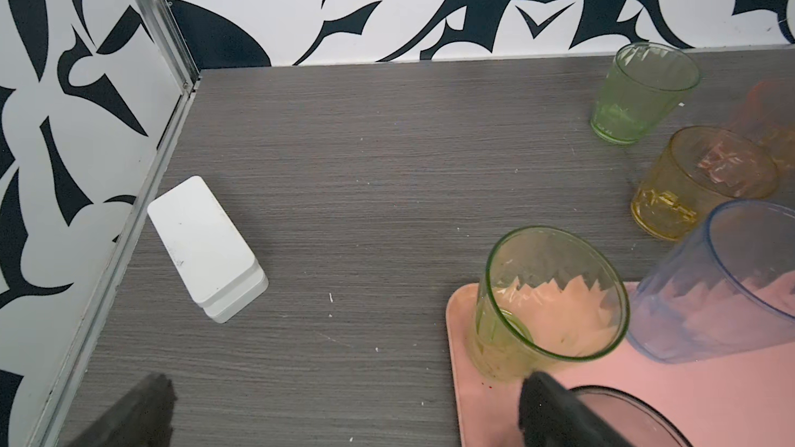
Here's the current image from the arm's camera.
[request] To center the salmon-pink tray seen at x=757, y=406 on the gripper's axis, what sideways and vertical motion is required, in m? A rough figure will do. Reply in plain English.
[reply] Lining the jaws up with the salmon-pink tray seen at x=757, y=406 requires a translation of 0.35m to the right and 0.20m down.
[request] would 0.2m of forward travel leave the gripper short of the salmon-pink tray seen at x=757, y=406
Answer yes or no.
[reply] No
